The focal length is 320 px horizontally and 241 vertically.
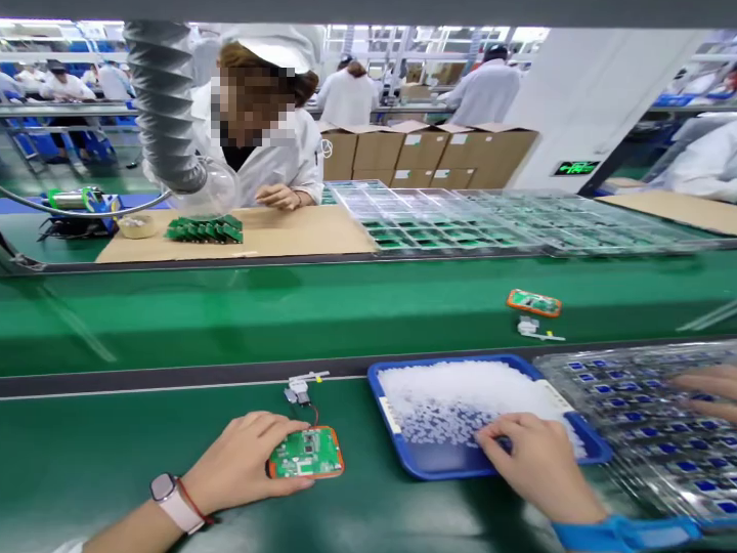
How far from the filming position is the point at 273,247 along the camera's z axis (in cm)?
70.5

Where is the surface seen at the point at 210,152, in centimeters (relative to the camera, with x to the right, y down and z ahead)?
(-42.9, -45.1, 83.9)

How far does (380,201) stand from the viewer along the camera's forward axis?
41.78 inches

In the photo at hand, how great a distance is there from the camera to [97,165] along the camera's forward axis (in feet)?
11.92

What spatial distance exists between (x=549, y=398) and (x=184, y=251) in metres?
0.71

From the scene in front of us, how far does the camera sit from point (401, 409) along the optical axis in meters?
0.40

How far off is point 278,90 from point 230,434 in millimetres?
889

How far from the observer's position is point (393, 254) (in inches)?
30.31

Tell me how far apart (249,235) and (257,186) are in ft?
0.91

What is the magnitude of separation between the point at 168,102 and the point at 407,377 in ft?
1.90

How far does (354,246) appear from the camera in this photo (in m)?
0.75

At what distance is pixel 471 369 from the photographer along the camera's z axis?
1.531 ft

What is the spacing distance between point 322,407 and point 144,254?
1.815 ft

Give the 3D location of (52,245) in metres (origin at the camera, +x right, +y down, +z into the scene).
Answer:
(-0.778, -0.112, 0.637)

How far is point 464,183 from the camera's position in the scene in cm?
316.4

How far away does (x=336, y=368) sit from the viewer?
42.2cm

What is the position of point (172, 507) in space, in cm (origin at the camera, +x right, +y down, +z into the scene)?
(-15.9, 25.7, 21.2)
